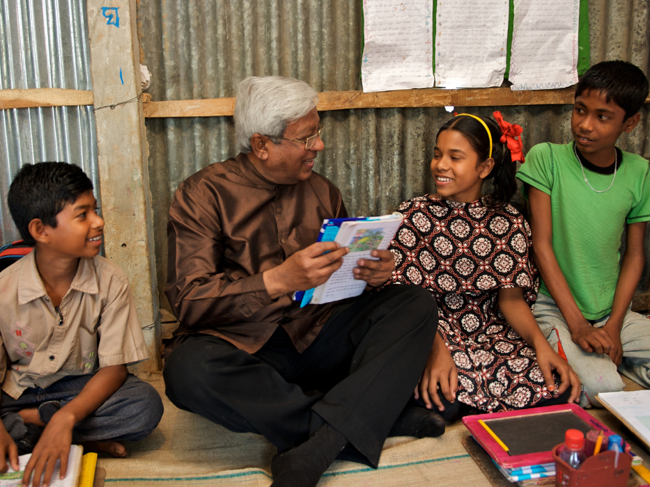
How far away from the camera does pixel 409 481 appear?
80.4 inches

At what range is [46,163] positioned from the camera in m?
2.10

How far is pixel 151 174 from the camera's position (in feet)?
10.0

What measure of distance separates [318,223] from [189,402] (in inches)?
39.5

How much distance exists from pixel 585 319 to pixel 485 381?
0.71 m

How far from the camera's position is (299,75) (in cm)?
314

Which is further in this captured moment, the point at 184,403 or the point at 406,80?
the point at 406,80

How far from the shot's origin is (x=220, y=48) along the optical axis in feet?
9.87

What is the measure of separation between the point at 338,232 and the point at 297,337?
0.63 m

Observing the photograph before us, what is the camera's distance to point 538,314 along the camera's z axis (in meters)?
2.95

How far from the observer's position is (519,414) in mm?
2362

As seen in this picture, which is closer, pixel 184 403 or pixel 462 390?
pixel 184 403

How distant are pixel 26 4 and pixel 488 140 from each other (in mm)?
2387

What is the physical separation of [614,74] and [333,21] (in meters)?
1.46

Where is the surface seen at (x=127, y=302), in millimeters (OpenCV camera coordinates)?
(-807, 241, 2242)

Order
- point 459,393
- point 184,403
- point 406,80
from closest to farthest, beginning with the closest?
point 184,403 → point 459,393 → point 406,80

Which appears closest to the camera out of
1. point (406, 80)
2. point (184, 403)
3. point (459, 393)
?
point (184, 403)

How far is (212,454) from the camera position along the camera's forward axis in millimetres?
2259

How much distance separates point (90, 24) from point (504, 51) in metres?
2.26

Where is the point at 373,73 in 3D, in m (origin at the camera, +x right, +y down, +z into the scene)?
(0.27, -0.96, 3.16)

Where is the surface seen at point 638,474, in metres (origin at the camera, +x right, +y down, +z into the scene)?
(1.11, 0.82, 2.06)

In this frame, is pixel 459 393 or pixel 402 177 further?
pixel 402 177

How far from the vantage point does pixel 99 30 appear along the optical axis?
2723 millimetres
